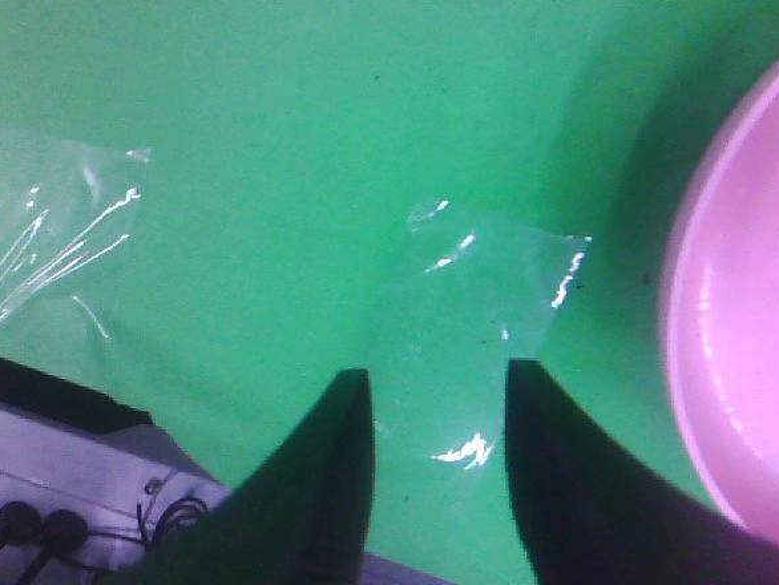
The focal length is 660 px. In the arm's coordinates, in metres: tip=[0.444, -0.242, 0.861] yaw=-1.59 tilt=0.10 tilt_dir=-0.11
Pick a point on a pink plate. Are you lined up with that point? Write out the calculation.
Pink plate: at (769, 346)
Going straight down, the gripper lands at: (426, 268)
Error right in the image: about 0.113 m
Error up in the image: about -0.024 m
Image right, in the arm's axes = (cos(yaw), sin(yaw)) = (cos(-1.59), sin(-1.59)) = (-0.019, -1.000)
Image up, in the arm's axes = (-sin(yaw), cos(yaw)) = (1.000, -0.019)
Move = error right * image right + error up * image up = 0.113 * (-0.019, -1.000) + (-0.024) * (1.000, -0.019) = (-0.026, -0.113) m
New position = tip + move = (0.444, -0.242) + (-0.026, -0.113) = (0.418, -0.355) m
Distance to move = sqrt((-0.026)^2 + (-0.113)^2) = 0.116 m
Lined up (within 0.02 m)? 0.116 >= 0.02, so no
